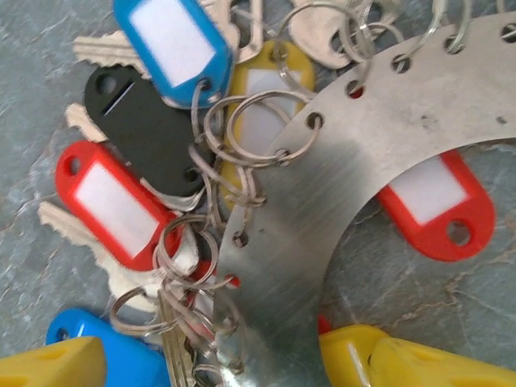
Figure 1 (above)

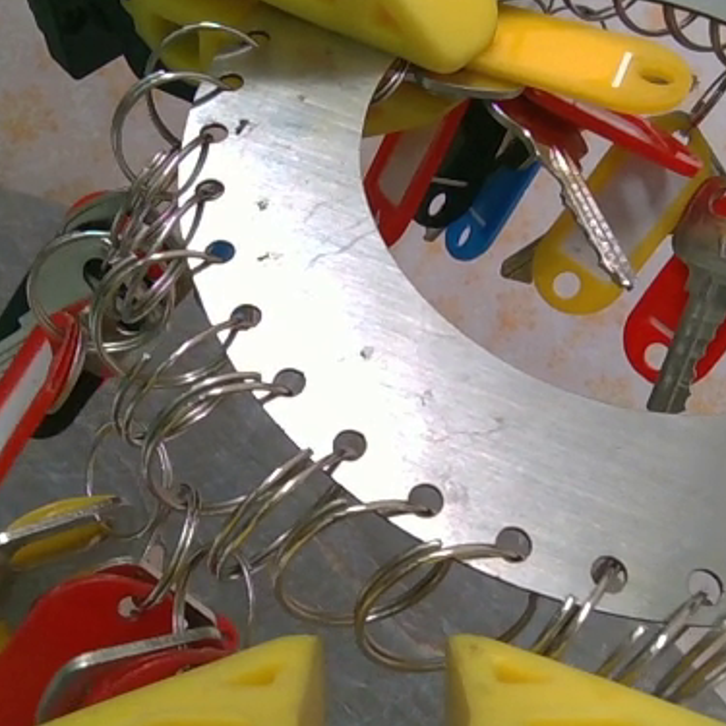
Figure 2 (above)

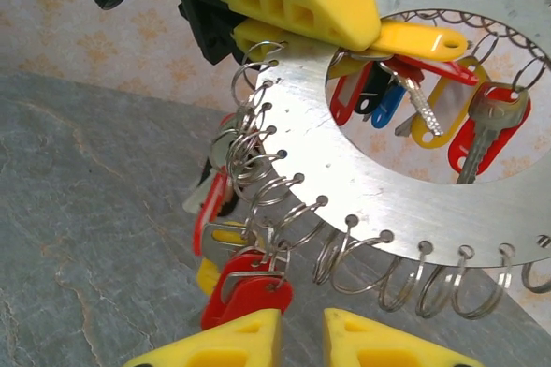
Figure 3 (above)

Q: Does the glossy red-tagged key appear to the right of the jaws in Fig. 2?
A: Yes
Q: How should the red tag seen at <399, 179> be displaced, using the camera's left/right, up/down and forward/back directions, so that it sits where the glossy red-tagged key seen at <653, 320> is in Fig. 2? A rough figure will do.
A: Right by 6 centimetres, down by 3 centimetres and forward by 1 centimetre
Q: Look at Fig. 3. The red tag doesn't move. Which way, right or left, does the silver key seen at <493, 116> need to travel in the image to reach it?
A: Left
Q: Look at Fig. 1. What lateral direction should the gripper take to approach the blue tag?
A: Left
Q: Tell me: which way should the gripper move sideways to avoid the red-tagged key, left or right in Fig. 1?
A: Right
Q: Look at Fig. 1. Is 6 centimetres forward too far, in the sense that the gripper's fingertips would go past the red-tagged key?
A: Yes
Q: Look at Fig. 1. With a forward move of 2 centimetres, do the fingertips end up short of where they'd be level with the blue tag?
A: Yes
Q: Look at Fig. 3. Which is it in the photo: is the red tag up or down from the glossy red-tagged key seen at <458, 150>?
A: Up
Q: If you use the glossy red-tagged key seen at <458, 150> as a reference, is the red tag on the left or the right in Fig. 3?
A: Left
